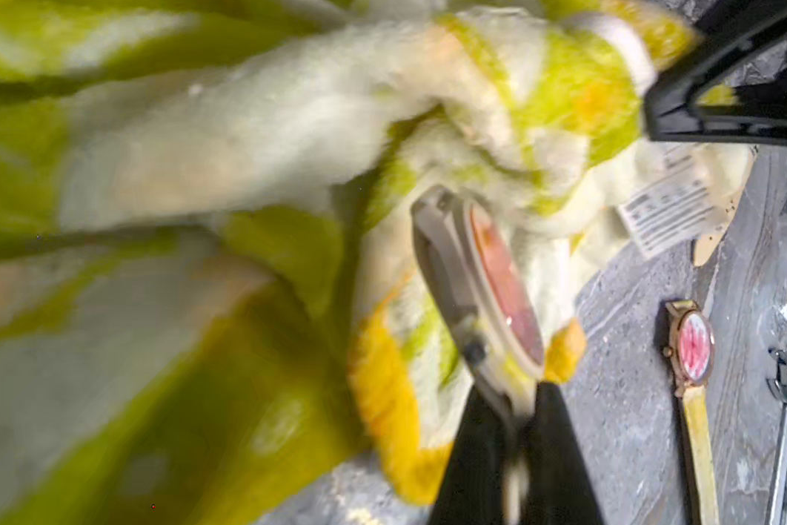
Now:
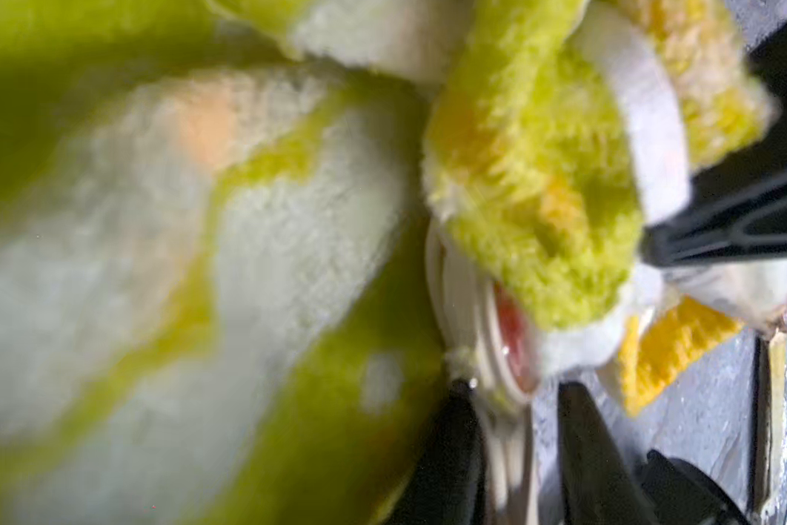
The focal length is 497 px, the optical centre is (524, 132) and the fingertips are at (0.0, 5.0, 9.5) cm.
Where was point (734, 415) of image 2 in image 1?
[652, 476]
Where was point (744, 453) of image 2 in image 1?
[674, 514]
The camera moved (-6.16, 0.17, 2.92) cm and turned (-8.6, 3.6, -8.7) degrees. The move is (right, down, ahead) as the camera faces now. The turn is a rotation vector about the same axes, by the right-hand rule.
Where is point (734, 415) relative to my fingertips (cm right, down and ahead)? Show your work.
Same point in image 1: (652, 476)
Lens distortion: small
With the camera's turn undone = (652, 476) rotated by (8.6, -3.6, 8.7) degrees = (567, 384)
Parallax in x = 567 - 734 = -167 px
Pixels from centre = 567 - 524 = 43 px
Depth = (focal length * move right - pixels from centre * move ahead) / parallax = (497 * (-6.16) - 43 * 2.92) / (-167) = (-3061.52 - 125.56) / (-167) = -3187.08 / (-167) = 19.1 cm
Right of the camera: about 8.1 cm
Down from the camera: about 10.2 cm
From the fingertips = (right, down, depth) - fingertips = (8.1, 10.2, 19.1) - (0.0, 5.0, 9.5) = (8.1, 5.2, 9.6) cm
If I closed now, would that point be between the fingertips? no
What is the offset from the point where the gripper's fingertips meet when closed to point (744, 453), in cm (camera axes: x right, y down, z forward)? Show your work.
Same point in image 1: (674, 514)
Lens distortion: small
With the camera's turn undone = (674, 514) rotated by (8.6, -3.6, 8.7) degrees = (581, 417)
Parallax in x = 581 - 744 = -163 px
Pixels from centre = 581 - 524 = 57 px
Depth = (focal length * move right - pixels from centre * move ahead) / parallax = (497 * (-6.16) - 57 * 2.92) / (-163) = (-3061.52 - 166.44) / (-163) = -3227.96 / (-163) = 19.8 cm
Right of the camera: about 8.8 cm
Down from the camera: about 12.0 cm
From the fingertips = (right, down, depth) - fingertips = (8.8, 12.0, 19.8) - (0.0, 5.0, 9.5) = (8.8, 7.0, 10.3) cm
If I closed now, would that point be between the fingertips? no
